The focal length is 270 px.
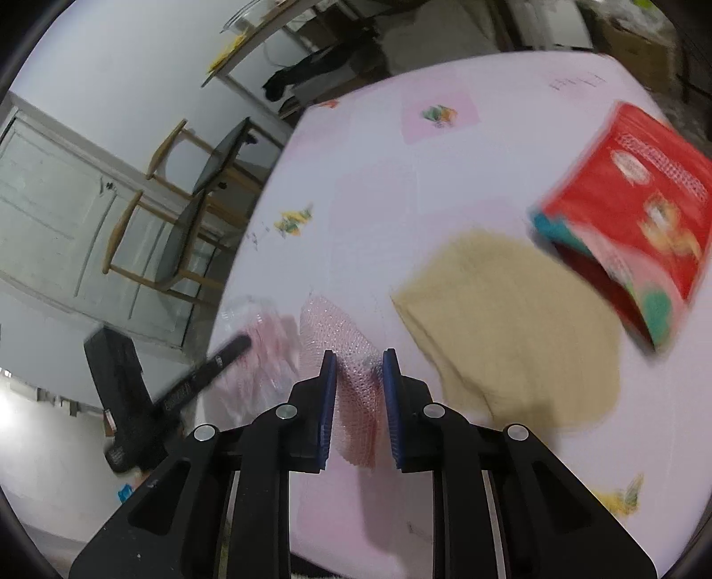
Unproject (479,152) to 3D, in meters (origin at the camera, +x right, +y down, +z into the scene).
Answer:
(0.114, -0.138, 0.227)

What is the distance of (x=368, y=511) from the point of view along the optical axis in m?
0.162

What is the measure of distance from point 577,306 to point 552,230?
0.178 feet

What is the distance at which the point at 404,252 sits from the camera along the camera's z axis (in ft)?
0.763

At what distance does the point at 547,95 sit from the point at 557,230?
0.677ft

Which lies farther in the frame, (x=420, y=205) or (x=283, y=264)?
(x=283, y=264)

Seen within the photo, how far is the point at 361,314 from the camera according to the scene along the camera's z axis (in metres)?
0.233

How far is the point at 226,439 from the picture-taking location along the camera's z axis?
2.56 inches

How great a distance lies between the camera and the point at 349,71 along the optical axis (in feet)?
2.758

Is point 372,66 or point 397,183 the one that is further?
point 372,66

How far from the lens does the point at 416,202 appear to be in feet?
0.802

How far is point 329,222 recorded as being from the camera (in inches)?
11.78

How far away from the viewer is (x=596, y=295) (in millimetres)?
133

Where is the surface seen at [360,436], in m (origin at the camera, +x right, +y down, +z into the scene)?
(-0.001, 0.076, 0.132)

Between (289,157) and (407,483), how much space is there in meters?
0.483

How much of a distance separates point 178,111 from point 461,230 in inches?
66.89

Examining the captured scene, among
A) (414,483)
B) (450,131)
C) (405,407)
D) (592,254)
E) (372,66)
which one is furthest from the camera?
(372,66)
